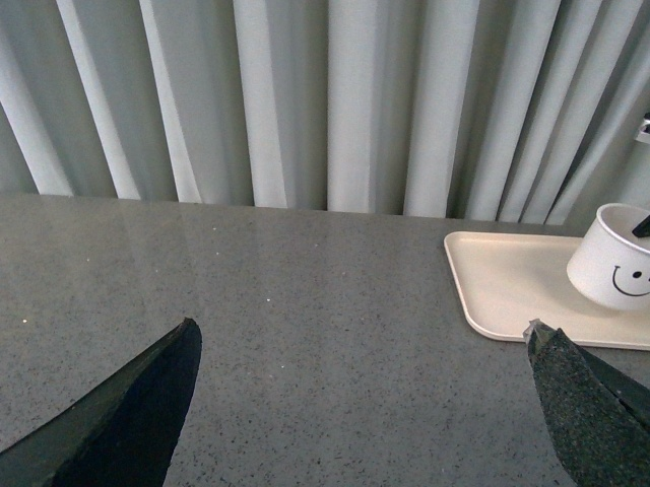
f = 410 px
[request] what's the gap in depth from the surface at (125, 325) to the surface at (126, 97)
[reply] ~18.8 cm
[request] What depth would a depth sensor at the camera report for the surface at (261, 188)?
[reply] ~70.3 cm
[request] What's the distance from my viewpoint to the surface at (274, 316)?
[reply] ~46.9 cm
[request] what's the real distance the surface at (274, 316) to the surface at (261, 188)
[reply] ~30.2 cm
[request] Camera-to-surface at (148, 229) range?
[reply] ~65.3 cm
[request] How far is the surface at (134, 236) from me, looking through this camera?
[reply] ~63.0 cm
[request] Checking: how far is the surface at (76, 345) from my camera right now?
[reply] ~42.5 cm
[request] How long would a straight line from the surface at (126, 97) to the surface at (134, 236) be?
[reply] ~22.4 cm
